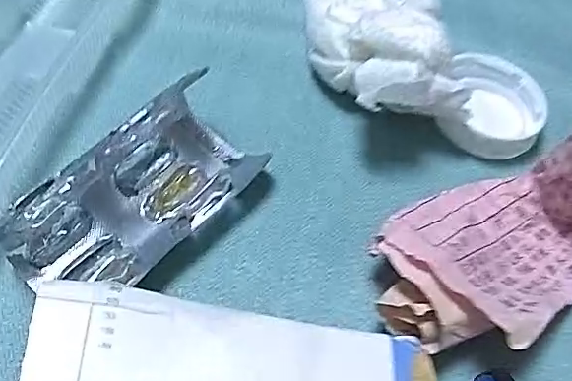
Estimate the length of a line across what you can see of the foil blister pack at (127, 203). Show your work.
Real size ~ 7.0 cm
Endpoints: (28, 278), (219, 136)
Size in pixels = sqrt((219 - 28)**2 + (278 - 136)**2) = 238 px
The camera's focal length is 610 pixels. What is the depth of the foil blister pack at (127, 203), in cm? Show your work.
Distance = focal length * real size / size in pixels = 610 * 7.0 / 238 = 17.9 cm
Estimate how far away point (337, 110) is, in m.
0.194
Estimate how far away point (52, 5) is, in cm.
23.5
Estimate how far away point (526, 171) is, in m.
0.171
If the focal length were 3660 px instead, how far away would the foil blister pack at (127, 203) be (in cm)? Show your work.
Distance = focal length * real size / size in pixels = 3660 * 7.0 / 238 = 107.6 cm
